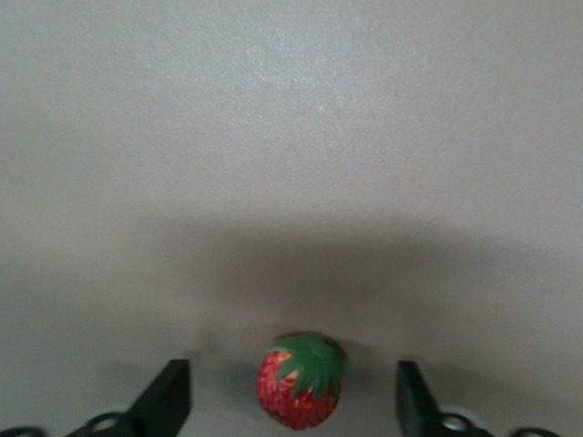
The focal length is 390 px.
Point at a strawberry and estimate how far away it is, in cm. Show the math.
Location: (302, 367)
Edge pixels: (284, 425), (315, 335)
Apparent size = √((315 − 284)² + (425 − 335)²) = 95 px
Physical size ≈ 3.2 cm
Depth = focal length × physical size ÷ apparent size = 390 × 3.2 ÷ 95 = 13.1 cm
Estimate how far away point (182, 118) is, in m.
0.141
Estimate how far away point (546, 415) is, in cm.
15.4
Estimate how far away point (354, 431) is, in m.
0.157
